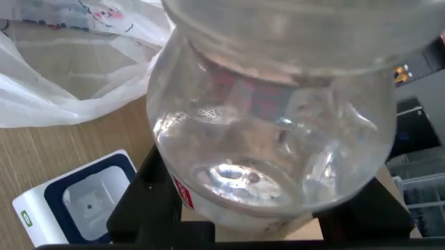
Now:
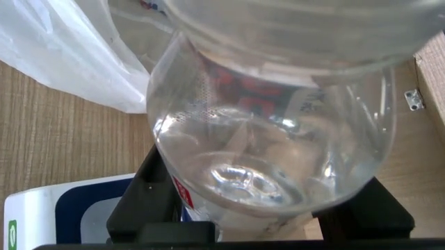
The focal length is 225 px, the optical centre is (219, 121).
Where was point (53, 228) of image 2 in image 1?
[48, 207]
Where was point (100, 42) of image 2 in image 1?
[28, 90]
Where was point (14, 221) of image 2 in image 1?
[24, 211]
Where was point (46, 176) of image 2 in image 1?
[31, 181]
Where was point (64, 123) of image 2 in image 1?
[28, 146]
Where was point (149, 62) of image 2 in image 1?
[75, 78]
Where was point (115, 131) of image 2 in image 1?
[68, 139]
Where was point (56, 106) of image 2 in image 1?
[17, 136]
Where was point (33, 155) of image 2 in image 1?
[16, 173]
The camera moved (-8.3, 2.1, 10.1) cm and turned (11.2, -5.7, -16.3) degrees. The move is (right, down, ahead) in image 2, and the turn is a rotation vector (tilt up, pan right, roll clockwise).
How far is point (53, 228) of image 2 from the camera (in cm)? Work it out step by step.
In image 1: (48, 207)
Lens distortion: small
Without the rotation = (48, 207) rotated by (-11.2, 5.7, 16.3) degrees = (47, 202)
Shift in y = 202 − 228 = -26 px
Pixels from centre = 202 − 121 = 81 px
Depth = (focal length × move down − pixels from centre × move ahead) / shift = (225 × 2.1 − 81 × 10.1) / (-26) = (472.5 − 818.1) / (-26) = -345.6 / (-26) = 13.3 cm
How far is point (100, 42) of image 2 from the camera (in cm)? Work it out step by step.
In image 1: (28, 90)
Lens distortion: small
Without the rotation = (28, 90) rotated by (-11.2, 5.7, 16.3) degrees = (76, 90)
Shift in y = 90 − 42 = 48 px
Pixels from centre = 90 − 121 = -31 px
Depth = (focal length × move down − pixels from centre × move ahead) / shift = (225 × 2.1 − (-31) × 10.1) / 48 = (472.5 − (-313.1)) / 48 = 785.6 / 48 = 16.4 cm
